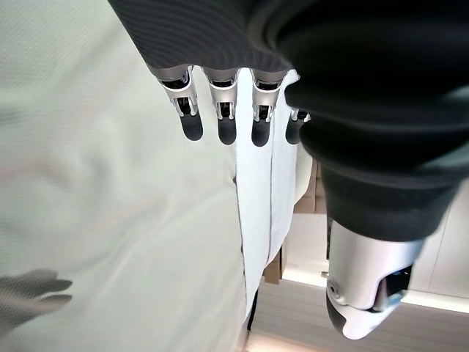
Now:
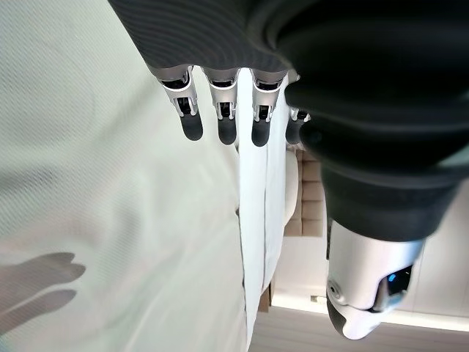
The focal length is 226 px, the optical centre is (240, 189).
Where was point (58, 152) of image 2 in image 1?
[20, 94]
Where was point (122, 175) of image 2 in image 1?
[89, 123]
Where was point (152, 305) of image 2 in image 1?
[132, 252]
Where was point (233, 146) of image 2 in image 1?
hidden
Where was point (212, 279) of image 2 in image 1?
[203, 240]
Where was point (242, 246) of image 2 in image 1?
[240, 214]
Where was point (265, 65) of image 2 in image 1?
on the gripper
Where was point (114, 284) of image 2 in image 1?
[88, 227]
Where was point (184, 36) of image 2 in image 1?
on the gripper
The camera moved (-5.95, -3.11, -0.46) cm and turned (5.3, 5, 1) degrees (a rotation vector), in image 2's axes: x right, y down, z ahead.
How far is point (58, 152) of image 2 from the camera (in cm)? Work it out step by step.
In image 1: (20, 94)
Lens distortion: small
With the camera's turn undone = (20, 94) rotated by (-5.3, -5, -1) degrees = (-15, 114)
Disparity in x = -15 - 58 = -73 px
Pixels from centre = -15 - 240 = -255 px
Depth = (focal length * move right - pixels from centre * move ahead) / disparity = (226 * (-5.95) - (-255) * (-0.46)) / (-73) = (-1344.7 - 117.3) / (-73) = -1462 / (-73) = 20.0 cm
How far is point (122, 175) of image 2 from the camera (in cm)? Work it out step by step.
In image 1: (89, 123)
Lens distortion: small
With the camera's turn undone = (89, 123) rotated by (-5.3, -5, -1) degrees = (62, 145)
Disparity in x = 62 - 122 = -60 px
Pixels from centre = 62 - 240 = -178 px
Depth = (focal length * move right - pixels from centre * move ahead) / disparity = (226 * (-5.95) - (-178) * (-0.46)) / (-60) = (-1344.7 - 81.88) / (-60) = -1426.58 / (-60) = 23.8 cm
